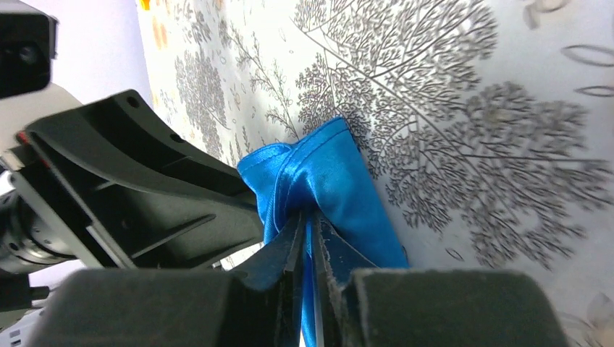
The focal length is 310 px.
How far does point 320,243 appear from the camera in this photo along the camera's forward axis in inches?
3.91

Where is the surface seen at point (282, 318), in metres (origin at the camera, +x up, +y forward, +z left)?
(-0.034, 0.075, 0.007)

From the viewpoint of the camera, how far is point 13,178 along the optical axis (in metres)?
0.147

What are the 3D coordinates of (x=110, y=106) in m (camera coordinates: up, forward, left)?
(0.039, 0.173, 0.112)

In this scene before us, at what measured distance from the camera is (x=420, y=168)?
103 millimetres

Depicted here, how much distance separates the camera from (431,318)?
30mm

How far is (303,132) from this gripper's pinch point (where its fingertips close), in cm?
4.1

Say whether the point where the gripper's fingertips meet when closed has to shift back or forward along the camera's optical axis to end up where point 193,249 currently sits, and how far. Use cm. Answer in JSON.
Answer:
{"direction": "forward", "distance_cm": 1.9}

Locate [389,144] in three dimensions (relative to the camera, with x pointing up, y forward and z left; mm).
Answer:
(11, 112, -28)

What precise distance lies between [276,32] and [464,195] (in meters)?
0.118

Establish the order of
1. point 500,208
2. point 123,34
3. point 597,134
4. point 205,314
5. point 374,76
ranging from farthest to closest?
point 123,34 → point 374,76 → point 500,208 → point 597,134 → point 205,314

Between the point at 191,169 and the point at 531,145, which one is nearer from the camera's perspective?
the point at 531,145

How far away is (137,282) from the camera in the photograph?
33 millimetres

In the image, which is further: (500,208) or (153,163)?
(153,163)

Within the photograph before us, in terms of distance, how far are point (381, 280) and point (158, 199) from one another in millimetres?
148

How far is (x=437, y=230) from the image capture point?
104 millimetres

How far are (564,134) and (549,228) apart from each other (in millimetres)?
23

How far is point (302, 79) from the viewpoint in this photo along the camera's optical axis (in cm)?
14.7

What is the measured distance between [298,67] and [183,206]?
8.9cm

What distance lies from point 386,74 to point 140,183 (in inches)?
4.69

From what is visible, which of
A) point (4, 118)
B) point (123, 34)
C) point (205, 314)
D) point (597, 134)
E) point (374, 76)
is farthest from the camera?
point (123, 34)

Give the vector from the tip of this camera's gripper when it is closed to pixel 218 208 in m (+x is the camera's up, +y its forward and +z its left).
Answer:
(0.002, 0.009, 0.045)

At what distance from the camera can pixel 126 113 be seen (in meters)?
0.174

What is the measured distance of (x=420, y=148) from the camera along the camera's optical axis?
0.333ft

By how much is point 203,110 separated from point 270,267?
0.817 ft

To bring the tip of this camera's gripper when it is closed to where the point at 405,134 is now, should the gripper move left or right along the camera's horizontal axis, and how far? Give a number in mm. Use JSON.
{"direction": "right", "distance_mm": 33}

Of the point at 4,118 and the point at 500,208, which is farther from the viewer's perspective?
the point at 4,118
